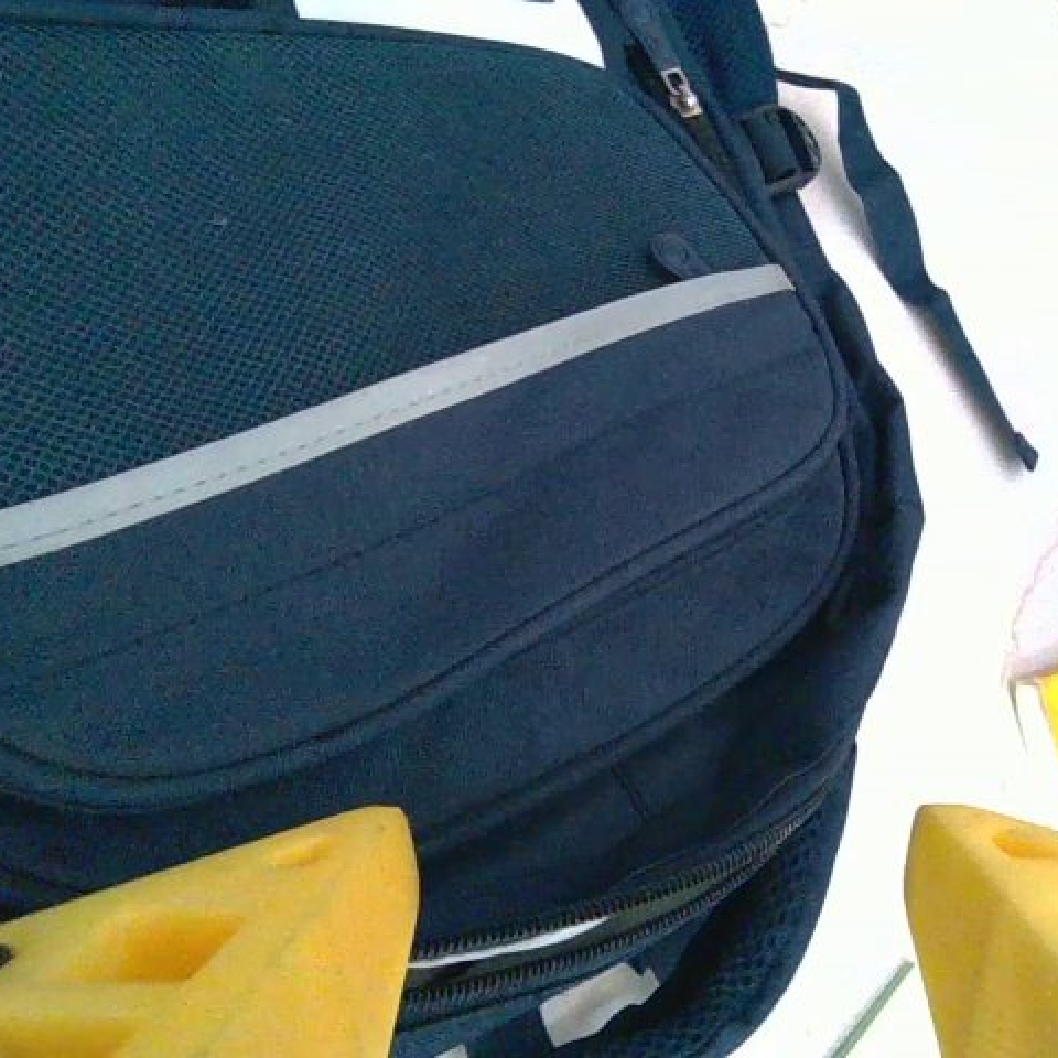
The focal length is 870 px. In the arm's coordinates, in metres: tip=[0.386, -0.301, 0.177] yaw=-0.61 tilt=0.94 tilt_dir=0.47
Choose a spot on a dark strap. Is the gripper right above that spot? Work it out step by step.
Dark strap: pixel (878, 186)
Going straight down, the gripper lands at: (436, 848)
Offset right in the picture: about 0.192 m
Offset up in the picture: about 0.268 m
Picture right, in the arm's axes = (cos(yaw), sin(yaw)) = (cos(-0.61), sin(-0.61)) = (0.820, -0.573)
Picture up, in the arm's axes = (-sin(yaw), cos(yaw)) = (0.573, 0.820)
Move = offset right * picture right + offset up * picture up = 0.192 * (0.820, -0.573) + 0.268 * (0.573, 0.820) = (0.311, 0.110) m
Target = tip + move = (0.386, -0.301) + (0.311, 0.110) = (0.697, -0.191) m
Length of the move = sqrt(0.311^2 + 0.110^2) = 0.330 m
Lined up (within 0.02 m)? 0.330 >= 0.02, so no
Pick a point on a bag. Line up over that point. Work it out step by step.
Bag: pixel (428, 446)
Going straight down, the gripper lands at: (436, 848)
Offset right in the picture: about -0.007 m
Offset up in the picture: about 0.078 m
Picture right, in the arm's axes = (cos(yaw), sin(yaw)) = (cos(-0.61), sin(-0.61)) = (0.820, -0.573)
Picture up, in the arm's axes = (-sin(yaw), cos(yaw)) = (0.573, 0.820)
Move = offset right * picture right + offset up * picture up = -0.007 * (0.820, -0.573) + 0.078 * (0.573, 0.820) = (0.039, 0.068) m
Target = tip + move = (0.386, -0.301) + (0.039, 0.068) = (0.425, -0.233) m
Length of the move = sqrt(0.039^2 + 0.068^2) = 0.078 m
Already lined up (within 0.02 m)? 0.078 >= 0.02, so no
